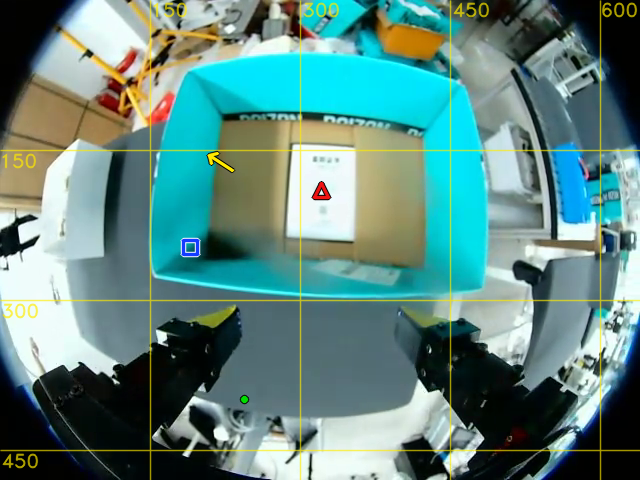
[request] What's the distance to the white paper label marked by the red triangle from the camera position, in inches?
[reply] about 13.7 inches
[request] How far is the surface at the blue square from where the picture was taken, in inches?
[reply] about 11.0 inches
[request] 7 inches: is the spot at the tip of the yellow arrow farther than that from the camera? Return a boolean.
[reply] true
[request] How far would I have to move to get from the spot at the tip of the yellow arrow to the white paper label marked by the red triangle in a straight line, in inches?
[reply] about 8.1 inches
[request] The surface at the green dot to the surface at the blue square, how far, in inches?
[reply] about 14.2 inches
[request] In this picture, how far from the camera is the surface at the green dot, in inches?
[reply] about 13.8 inches
